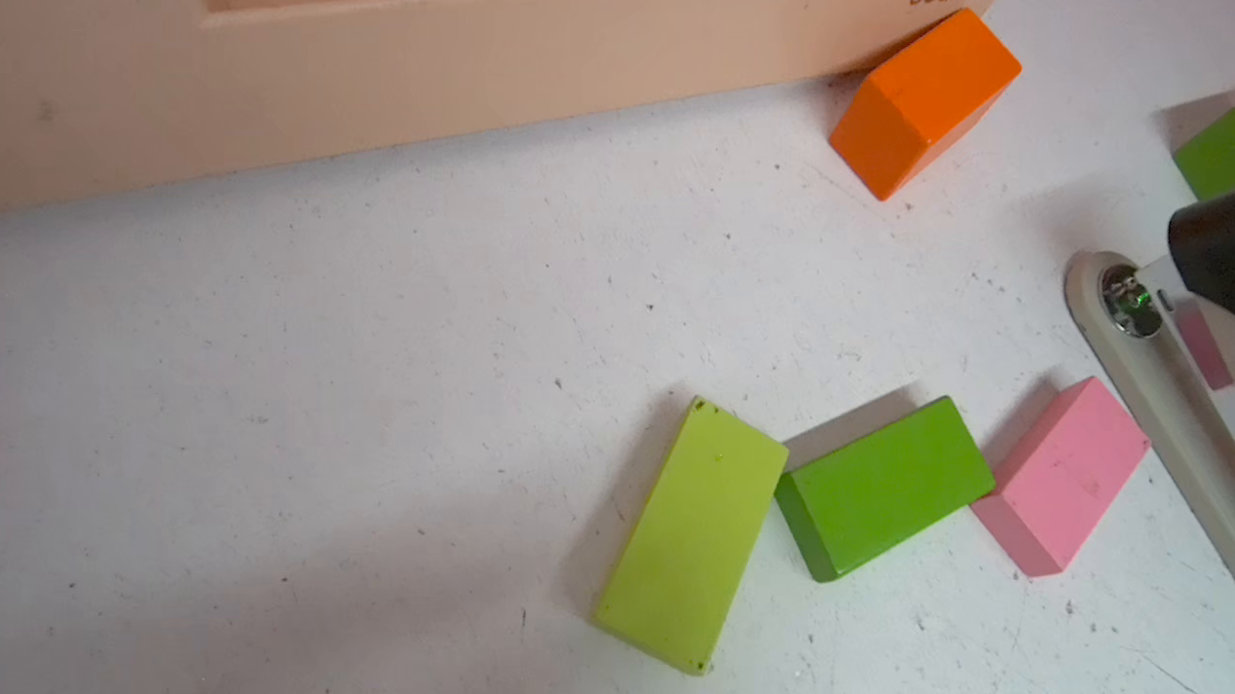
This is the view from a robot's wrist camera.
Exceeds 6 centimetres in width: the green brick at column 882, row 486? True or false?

False.

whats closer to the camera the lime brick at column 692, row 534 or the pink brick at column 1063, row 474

lime brick

